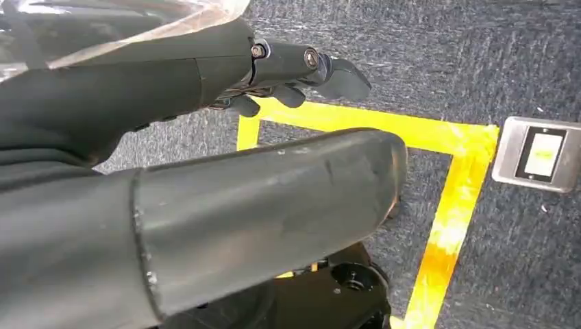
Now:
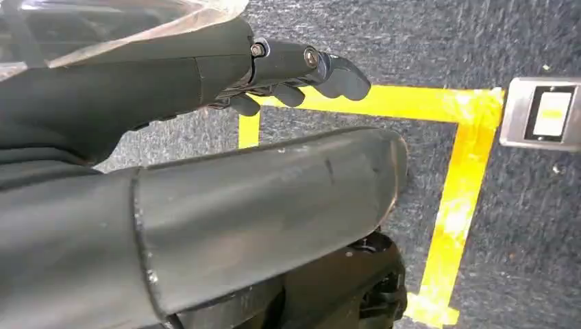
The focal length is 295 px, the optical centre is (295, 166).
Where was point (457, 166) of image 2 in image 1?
[449, 197]
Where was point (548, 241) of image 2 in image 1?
[533, 277]
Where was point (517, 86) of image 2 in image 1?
[512, 124]
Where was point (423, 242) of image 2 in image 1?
[411, 268]
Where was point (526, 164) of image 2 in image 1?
[516, 201]
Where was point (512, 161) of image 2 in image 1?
[503, 196]
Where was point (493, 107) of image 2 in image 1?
[487, 142]
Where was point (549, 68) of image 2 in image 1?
[543, 111]
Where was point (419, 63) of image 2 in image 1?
[419, 93]
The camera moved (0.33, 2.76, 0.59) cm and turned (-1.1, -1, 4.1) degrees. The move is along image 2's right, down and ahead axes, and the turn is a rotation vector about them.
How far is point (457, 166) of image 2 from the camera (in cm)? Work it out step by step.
In image 1: (449, 197)
Lens distortion: small
Corrected for the turn = (449, 197) rotated by (1.1, 1, -4.1) degrees = (457, 180)
Parallax in y = 180 - 166 = 14 px
Pixels from centre = 180 - 166 = 14 px
Depth = (focal length * move down - pixels from centre * move ahead) / parallax = (295 * 2.76 - 14 * 0.59) / 14 = (814.2 - 8.26) / 14 = 805.94 / 14 = 57.6 cm
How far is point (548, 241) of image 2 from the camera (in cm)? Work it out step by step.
In image 1: (533, 277)
Lens distortion: small
Corrected for the turn = (533, 277) rotated by (1.1, 1, -4.1) degrees = (547, 255)
Parallax in y = 255 - 241 = 14 px
Pixels from centre = 255 - 166 = 89 px
Depth = (focal length * move down - pixels from centre * move ahead) / parallax = (295 * 2.76 - 89 * 0.59) / 14 = (814.2 - 52.51) / 14 = 761.69 / 14 = 54.4 cm
